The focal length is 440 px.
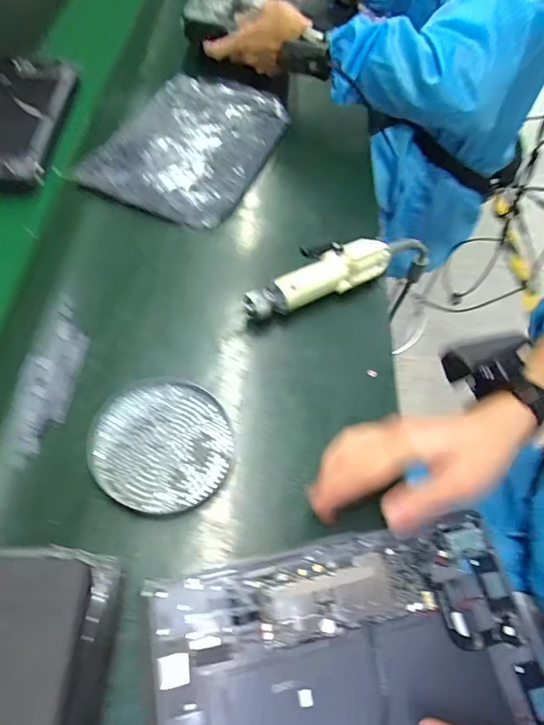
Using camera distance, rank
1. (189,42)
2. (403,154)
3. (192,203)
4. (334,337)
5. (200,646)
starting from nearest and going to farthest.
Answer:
(200,646) → (334,337) → (192,203) → (189,42) → (403,154)

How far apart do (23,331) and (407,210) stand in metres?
0.695

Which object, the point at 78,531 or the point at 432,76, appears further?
the point at 432,76

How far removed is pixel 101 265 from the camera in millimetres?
468

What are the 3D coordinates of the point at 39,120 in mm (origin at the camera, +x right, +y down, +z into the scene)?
(-288, -300, 550)

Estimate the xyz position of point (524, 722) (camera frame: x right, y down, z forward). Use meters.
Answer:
(0.165, 0.236, 0.291)

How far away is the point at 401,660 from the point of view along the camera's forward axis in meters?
0.306

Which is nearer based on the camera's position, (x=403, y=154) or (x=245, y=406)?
(x=245, y=406)

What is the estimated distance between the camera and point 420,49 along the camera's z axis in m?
0.484

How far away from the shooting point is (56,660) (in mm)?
227

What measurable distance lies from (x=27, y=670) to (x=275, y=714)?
155 mm

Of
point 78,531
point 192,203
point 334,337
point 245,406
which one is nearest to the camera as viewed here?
point 78,531

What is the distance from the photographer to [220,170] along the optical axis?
525 mm

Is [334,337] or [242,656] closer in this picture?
[242,656]

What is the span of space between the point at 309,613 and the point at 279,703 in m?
0.054

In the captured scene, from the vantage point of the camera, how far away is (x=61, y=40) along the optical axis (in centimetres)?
121.7

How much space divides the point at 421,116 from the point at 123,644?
650 mm

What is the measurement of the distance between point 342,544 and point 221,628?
0.103 m

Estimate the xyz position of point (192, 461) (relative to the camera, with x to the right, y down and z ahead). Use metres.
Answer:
(-0.067, 0.084, 0.375)

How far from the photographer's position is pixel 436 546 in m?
0.340

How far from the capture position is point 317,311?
0.469 metres

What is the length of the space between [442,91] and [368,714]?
24.20 inches

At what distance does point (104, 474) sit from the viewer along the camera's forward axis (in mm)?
360
